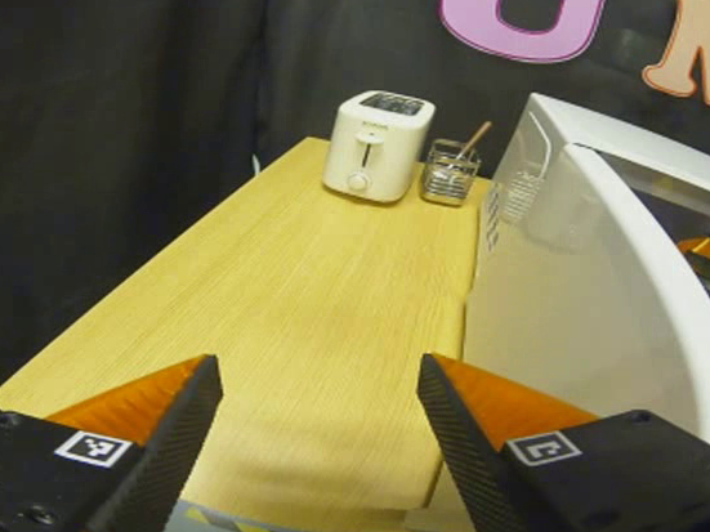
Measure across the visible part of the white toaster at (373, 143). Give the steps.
Real span ≈ 12.2 cm
Endpoints: (333, 133), (419, 156)
Span in pixels = √((419 - 333)² + (156 - 133)²) = 89 px
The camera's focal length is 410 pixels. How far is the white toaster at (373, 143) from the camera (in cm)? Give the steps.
Depth = focal length · real span / span in pixels = 410 · 12.2 / 89 = 56.2 cm
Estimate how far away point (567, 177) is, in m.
0.27
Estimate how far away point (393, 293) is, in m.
0.42
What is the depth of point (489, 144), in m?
0.69
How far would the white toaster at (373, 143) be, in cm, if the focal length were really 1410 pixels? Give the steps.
Depth = focal length · real span / span in pixels = 1410 · 12.2 / 89 = 193.3 cm
